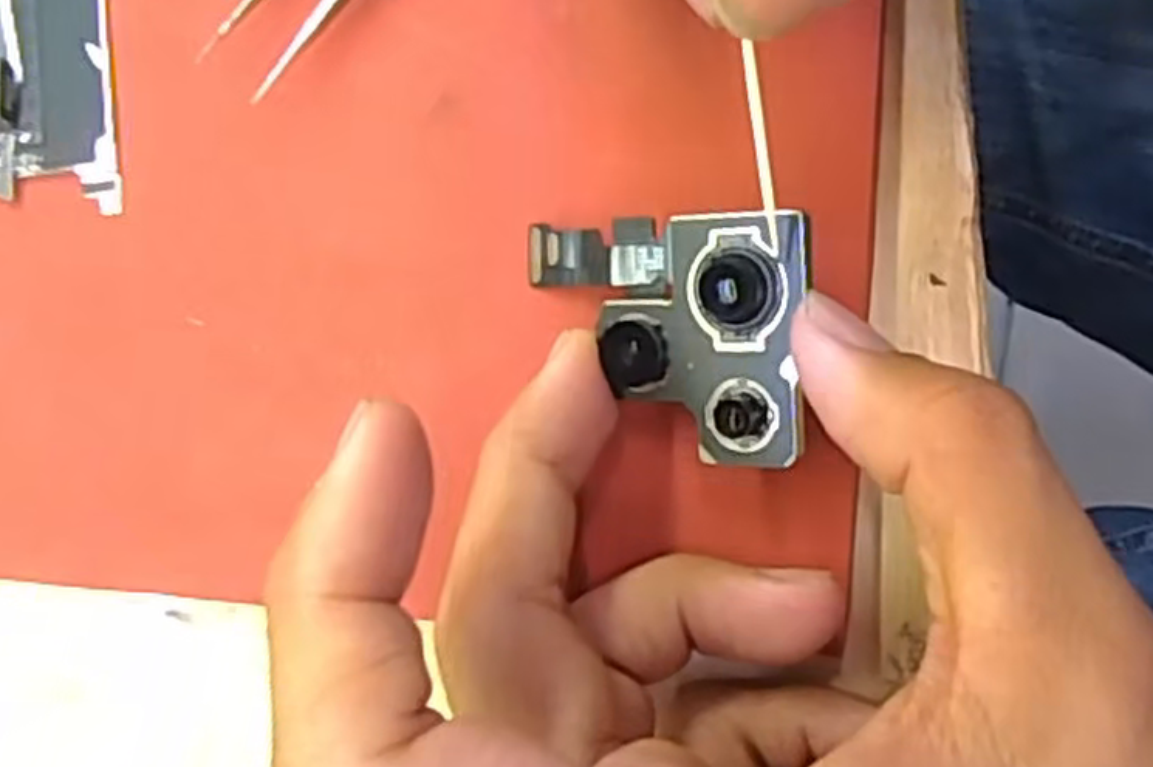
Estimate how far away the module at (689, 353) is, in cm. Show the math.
Endpoints: (530, 283), (810, 283)
Physical span ≈ 4.5 cm
Span in the image = 810 - 530 = 280 px
Focal length ≈ 1070 px
Depth = focal length × physical span / span in the image = 1070 × 4.5 / 280 = 17.2 cm
